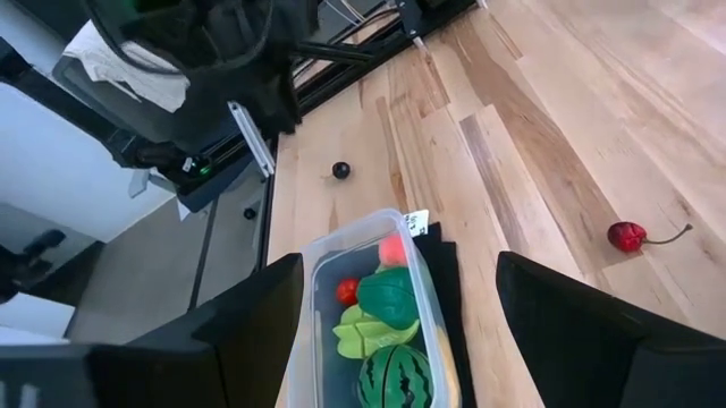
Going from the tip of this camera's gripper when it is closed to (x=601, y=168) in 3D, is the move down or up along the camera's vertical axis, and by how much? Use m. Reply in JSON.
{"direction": "up", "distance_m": 0.050}

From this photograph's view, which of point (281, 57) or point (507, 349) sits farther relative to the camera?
point (281, 57)

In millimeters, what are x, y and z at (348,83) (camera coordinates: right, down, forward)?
(-38, -208, 629)

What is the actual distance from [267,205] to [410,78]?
0.965 feet

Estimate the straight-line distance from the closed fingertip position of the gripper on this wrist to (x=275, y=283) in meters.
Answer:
0.04

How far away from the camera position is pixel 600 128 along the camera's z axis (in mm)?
335

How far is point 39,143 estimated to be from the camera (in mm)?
2395

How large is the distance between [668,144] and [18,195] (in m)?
3.69

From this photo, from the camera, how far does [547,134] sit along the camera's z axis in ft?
1.19

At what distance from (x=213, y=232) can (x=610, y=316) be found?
249.0cm

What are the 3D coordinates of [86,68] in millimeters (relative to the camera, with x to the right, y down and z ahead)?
(-1115, -535, 1429)

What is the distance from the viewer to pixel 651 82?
32.9 cm

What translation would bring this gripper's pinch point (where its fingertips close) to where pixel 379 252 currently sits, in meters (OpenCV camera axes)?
(-0.003, 0.023, 0.216)

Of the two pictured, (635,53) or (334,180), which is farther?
(334,180)

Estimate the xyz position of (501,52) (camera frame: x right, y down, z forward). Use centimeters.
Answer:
(16.3, -19.0, 45.9)

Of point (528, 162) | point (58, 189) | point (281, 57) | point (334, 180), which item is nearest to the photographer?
point (281, 57)

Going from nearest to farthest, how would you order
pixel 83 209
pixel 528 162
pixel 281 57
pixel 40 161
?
pixel 281 57 < pixel 528 162 < pixel 40 161 < pixel 83 209

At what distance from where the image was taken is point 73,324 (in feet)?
9.36

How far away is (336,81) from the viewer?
630mm

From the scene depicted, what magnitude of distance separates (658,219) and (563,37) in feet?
0.80

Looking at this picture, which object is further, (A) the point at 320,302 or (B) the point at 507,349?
(A) the point at 320,302

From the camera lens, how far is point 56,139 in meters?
2.40

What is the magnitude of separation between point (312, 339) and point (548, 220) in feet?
0.75

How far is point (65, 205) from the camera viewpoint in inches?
111.99

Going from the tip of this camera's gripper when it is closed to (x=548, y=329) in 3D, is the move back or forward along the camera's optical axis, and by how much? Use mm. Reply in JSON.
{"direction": "back", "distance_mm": 28}

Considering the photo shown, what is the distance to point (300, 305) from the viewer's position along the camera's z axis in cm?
10.2

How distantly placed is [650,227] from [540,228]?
0.253 feet
